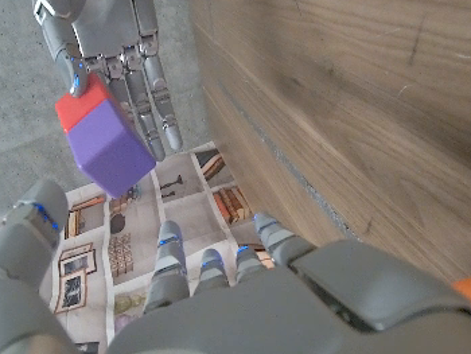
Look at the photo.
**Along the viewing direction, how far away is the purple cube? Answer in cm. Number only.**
19.2

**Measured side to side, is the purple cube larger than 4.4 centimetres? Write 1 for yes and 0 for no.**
1

